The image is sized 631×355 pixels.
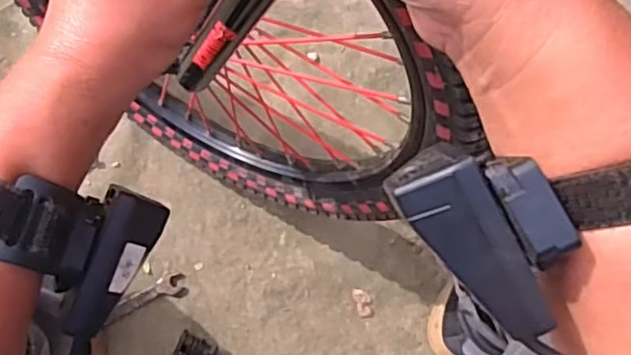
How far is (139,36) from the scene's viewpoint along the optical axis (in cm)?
27.1

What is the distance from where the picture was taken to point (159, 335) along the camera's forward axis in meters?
0.762

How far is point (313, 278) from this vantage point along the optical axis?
79.1 cm

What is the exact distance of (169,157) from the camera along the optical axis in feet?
2.541

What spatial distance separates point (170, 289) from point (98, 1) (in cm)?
54.7

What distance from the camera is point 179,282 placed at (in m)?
0.767

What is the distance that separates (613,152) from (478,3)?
2.54 inches

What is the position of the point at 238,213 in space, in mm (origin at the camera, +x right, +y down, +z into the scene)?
(-95, 42, 784)

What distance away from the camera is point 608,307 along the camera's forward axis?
25.4 cm

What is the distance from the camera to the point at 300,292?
789mm

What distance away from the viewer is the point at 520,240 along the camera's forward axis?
24.0 centimetres

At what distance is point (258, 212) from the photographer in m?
0.788

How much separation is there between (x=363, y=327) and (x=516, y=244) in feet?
1.885

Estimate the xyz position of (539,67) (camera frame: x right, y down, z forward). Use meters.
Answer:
(0.073, -0.037, 0.232)

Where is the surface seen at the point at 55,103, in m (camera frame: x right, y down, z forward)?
(-0.108, -0.030, 0.256)

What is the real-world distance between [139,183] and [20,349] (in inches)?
20.09
